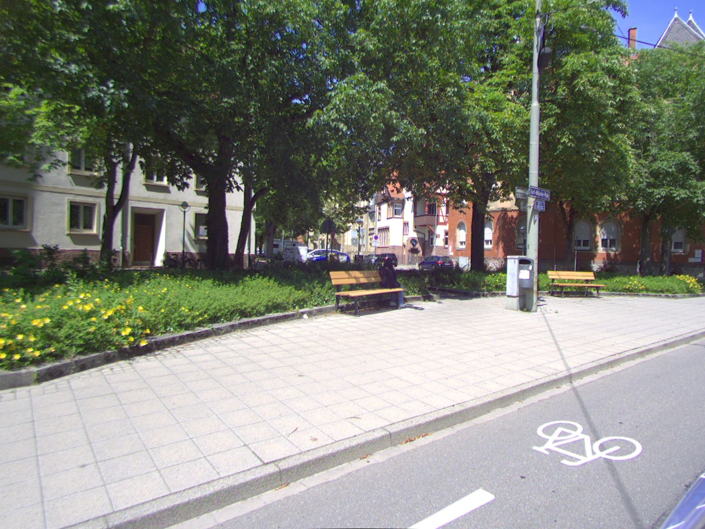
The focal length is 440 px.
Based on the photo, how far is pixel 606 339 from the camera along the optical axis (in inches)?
296

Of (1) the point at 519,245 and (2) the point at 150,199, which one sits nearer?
(2) the point at 150,199

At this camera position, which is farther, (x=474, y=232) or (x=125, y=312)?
(x=474, y=232)

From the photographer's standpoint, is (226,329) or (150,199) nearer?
(226,329)

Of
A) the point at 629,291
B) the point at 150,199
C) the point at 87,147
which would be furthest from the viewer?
the point at 150,199

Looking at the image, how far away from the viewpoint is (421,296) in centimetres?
1160

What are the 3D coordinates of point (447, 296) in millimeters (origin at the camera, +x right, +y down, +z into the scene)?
(2770, 905, 12689)

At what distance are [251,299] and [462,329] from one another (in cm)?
372

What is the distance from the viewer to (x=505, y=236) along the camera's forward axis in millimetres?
35589

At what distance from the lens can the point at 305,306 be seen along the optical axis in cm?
865

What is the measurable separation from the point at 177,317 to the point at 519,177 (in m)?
14.7

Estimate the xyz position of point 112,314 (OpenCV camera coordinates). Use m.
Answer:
(-2.88, 0.58, 5.33)

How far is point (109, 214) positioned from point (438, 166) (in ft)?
53.8

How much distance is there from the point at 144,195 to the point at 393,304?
20.8 metres

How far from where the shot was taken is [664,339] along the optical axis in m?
7.79

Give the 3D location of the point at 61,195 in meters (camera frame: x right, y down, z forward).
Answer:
(-14.85, -3.40, 22.71)

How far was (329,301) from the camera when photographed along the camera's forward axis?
9216mm

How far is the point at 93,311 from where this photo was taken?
5.23 meters

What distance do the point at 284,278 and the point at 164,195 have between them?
1921 cm

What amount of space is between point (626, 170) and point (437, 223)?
121 feet

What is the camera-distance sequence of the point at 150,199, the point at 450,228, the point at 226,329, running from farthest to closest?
the point at 450,228, the point at 150,199, the point at 226,329

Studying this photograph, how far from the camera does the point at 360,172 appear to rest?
17593 millimetres

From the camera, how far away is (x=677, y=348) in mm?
7452
